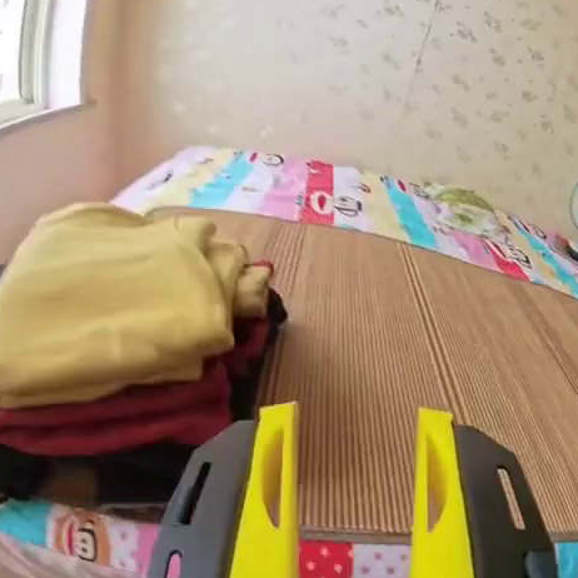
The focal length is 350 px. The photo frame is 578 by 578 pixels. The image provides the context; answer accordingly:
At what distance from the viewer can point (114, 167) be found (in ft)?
5.750

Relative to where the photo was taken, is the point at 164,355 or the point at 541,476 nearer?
the point at 164,355

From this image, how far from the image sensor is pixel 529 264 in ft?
3.706

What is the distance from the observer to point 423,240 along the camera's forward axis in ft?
3.474

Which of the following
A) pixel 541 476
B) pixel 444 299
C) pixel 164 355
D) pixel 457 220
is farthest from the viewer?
pixel 457 220

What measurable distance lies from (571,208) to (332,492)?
70.95 inches

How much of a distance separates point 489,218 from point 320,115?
0.869 m

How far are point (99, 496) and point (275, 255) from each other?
625 mm

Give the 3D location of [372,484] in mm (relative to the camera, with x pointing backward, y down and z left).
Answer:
(-352, 221, -93)

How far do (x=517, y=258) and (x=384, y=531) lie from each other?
118.6 centimetres

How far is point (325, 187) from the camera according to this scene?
4.477ft

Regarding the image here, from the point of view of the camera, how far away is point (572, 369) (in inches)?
24.28

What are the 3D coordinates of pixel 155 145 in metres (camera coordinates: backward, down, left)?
(-1.764, -0.759, 0.679)

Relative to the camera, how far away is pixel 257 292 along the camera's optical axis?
15.20 inches

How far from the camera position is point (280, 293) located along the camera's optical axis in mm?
702

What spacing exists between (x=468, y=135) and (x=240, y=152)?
1.050 metres

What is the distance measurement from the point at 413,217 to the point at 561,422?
2.979 feet

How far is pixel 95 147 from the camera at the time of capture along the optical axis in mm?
1573

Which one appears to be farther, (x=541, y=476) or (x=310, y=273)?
(x=310, y=273)

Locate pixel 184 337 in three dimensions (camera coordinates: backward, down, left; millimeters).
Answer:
(-281, 35, 84)

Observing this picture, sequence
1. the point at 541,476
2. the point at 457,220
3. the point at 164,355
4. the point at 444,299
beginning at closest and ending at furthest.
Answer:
the point at 164,355 < the point at 541,476 < the point at 444,299 < the point at 457,220

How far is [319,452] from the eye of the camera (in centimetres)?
39.1

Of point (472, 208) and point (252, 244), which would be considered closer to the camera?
point (252, 244)
